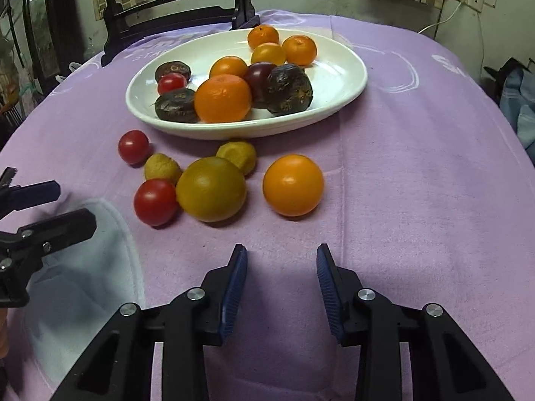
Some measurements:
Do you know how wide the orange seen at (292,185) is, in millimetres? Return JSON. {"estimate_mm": 35}
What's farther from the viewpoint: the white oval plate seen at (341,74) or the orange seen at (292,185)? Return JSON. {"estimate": "white oval plate"}
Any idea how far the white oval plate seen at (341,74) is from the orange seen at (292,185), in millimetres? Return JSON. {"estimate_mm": 174}
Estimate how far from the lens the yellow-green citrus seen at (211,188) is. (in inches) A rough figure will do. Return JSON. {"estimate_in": 5}
